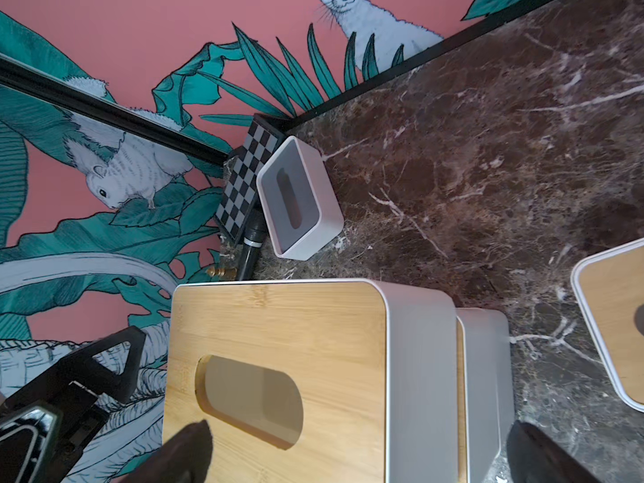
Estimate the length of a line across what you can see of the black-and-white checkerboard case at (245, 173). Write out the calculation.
Actual span ≈ 24.5 cm
Edges: (222, 230), (268, 121)
Span in pixels = √((268 − 222)² + (230 − 121)²) = 118 px
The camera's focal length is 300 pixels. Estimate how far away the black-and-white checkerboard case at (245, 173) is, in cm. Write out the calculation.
Distance = focal length × actual span ÷ span in pixels = 300 × 24.5 ÷ 118 = 62.3 cm
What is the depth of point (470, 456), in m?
0.20
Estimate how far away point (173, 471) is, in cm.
7.6
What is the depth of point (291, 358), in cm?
15.7
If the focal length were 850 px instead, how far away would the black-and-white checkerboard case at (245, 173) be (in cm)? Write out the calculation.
Distance = focal length × actual span ÷ span in pixels = 850 × 24.5 ÷ 118 = 176.5 cm
